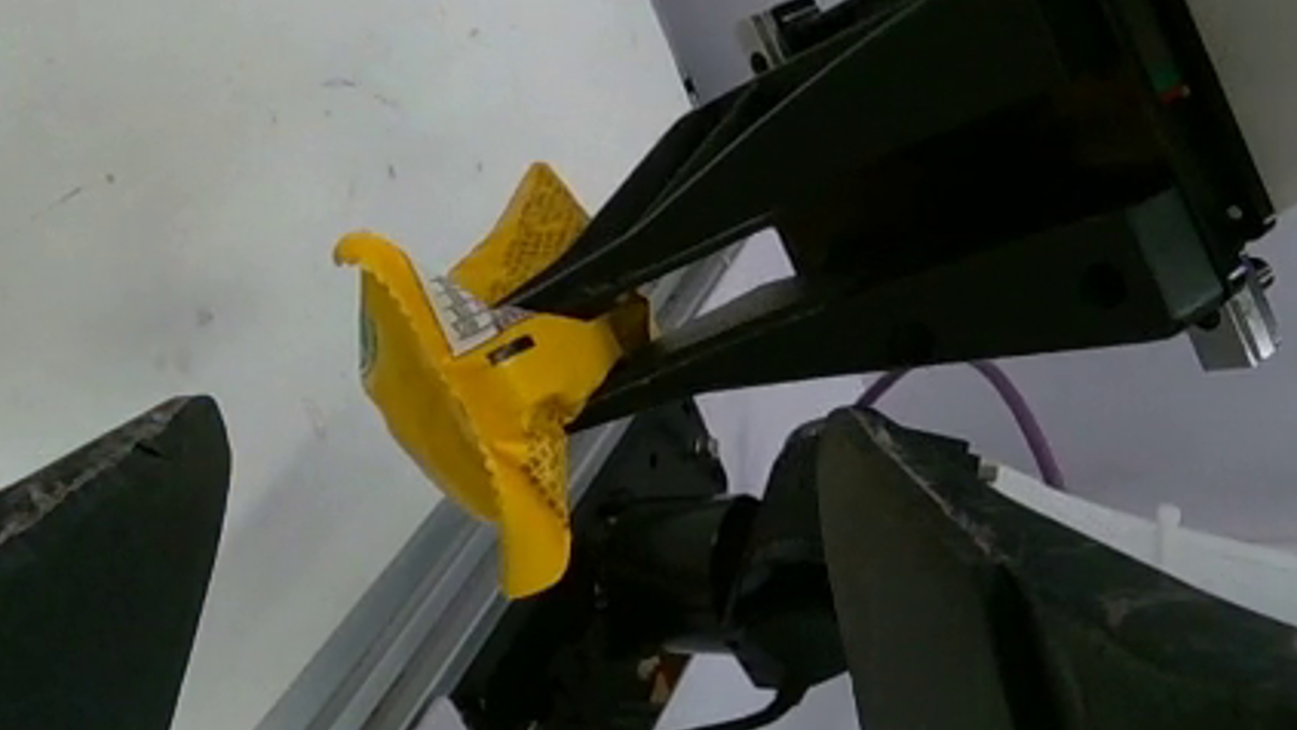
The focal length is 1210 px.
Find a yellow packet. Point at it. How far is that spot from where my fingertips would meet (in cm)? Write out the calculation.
Where the fingertips would meet: at (515, 429), depth ≈ 14.9 cm
Yellow packet: at (476, 388), depth ≈ 19.4 cm
Ahead = object depth − fingertip depth = 19.4 − 14.9 = 4.5 cm
Right of the fingertips ≈ -0.8 cm
Down from the fingertips ≈ -0.2 cm
Straight-line distance = √(ahead² + right² + down²) = √(4.5² + (-0.8)² + (-0.2)²) = 4.6 cm
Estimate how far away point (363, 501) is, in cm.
39.5
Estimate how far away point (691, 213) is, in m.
0.205
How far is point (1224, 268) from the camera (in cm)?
17.9
